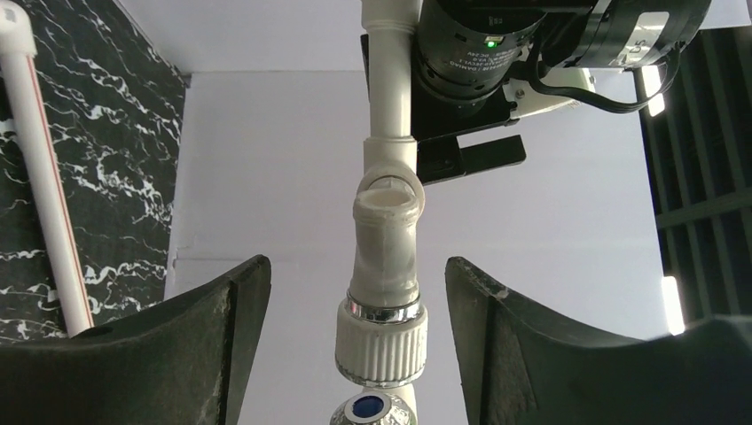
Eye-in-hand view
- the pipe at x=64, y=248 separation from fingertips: 17.4 inches.
